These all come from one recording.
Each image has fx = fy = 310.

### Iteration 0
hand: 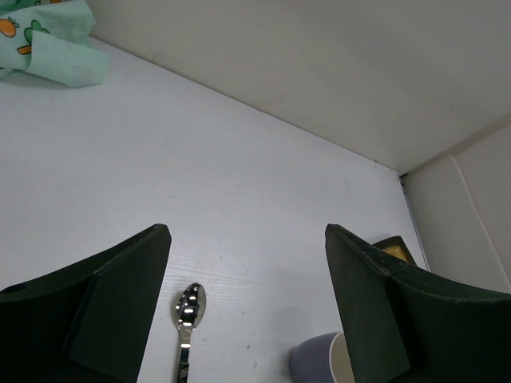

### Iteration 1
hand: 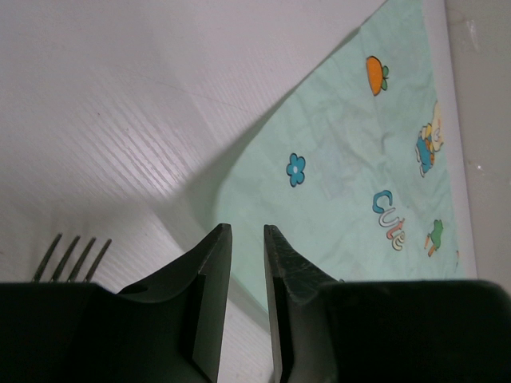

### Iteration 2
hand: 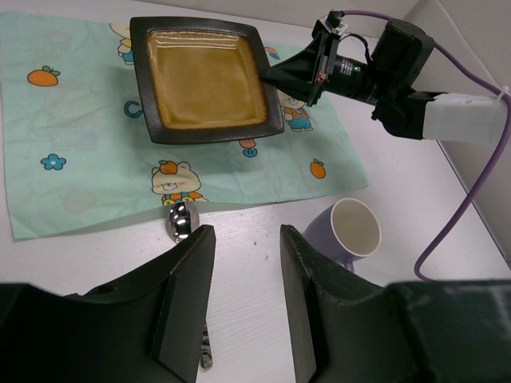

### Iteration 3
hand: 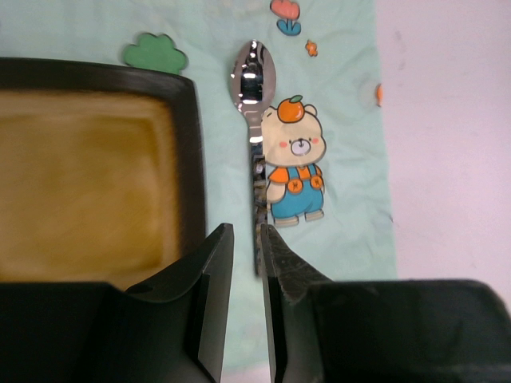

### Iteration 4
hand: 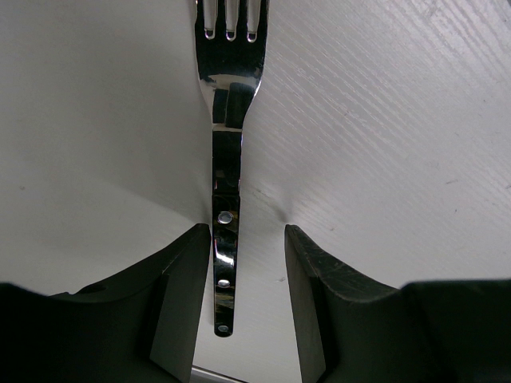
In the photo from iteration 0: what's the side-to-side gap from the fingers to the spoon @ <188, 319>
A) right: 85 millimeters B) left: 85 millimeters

B)

